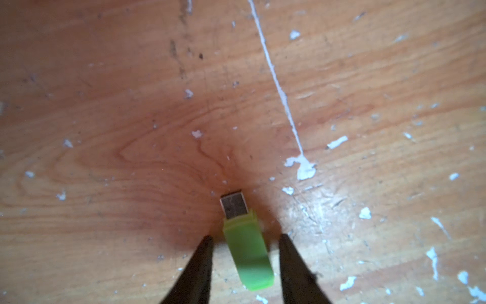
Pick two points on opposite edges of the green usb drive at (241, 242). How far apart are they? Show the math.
Actual size ≈ 1.7 cm
Edge pixels: (228, 246), (262, 236)
Size in the image = sqrt((262 - 228)^2 + (246 - 236)^2) = 35 px
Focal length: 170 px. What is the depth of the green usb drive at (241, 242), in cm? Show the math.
Distance = focal length * actual size / size in the image = 170 * 1.7 / 35 = 8.3 cm
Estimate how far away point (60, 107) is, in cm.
7.8
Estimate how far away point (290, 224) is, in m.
0.093
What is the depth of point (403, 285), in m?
0.103
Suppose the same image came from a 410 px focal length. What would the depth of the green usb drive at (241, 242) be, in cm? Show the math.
Distance = focal length * actual size / size in the image = 410 * 1.7 / 35 = 19.9 cm
